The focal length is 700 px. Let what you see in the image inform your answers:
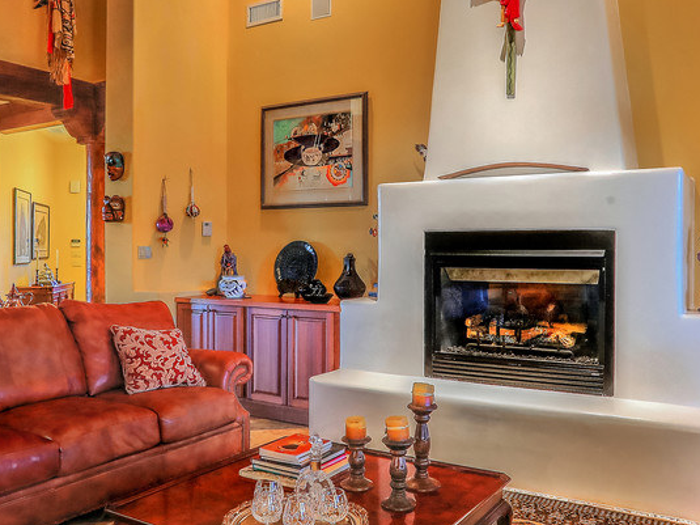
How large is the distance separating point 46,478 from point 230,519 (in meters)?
1.14

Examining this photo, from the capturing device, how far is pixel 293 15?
18.8 feet

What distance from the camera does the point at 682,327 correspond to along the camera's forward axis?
365cm

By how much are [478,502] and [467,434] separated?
1539mm

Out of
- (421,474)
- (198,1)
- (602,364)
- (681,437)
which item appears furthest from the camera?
(198,1)

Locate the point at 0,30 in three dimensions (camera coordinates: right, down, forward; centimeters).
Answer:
(-306, -203, 610)

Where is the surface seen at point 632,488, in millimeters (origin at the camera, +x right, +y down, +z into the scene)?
(1373, 1095, 3416)

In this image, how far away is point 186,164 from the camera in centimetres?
587

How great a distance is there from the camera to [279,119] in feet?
19.0

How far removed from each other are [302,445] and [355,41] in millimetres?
3712

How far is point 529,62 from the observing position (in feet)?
13.5

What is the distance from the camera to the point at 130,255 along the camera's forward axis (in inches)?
222

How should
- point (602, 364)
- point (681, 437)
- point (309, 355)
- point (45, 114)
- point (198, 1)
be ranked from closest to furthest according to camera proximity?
1. point (681, 437)
2. point (602, 364)
3. point (309, 355)
4. point (198, 1)
5. point (45, 114)

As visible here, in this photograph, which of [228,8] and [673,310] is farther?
[228,8]

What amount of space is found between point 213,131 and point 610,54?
340 centimetres

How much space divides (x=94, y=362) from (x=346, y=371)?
166 centimetres

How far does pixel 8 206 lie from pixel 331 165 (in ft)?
18.6

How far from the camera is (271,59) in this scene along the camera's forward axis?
5858 mm

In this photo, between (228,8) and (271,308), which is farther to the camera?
(228,8)

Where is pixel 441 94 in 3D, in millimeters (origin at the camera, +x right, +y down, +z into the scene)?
(586, -1071, 4423)

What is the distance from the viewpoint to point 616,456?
136 inches

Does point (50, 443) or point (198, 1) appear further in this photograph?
point (198, 1)

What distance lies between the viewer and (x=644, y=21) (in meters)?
4.25
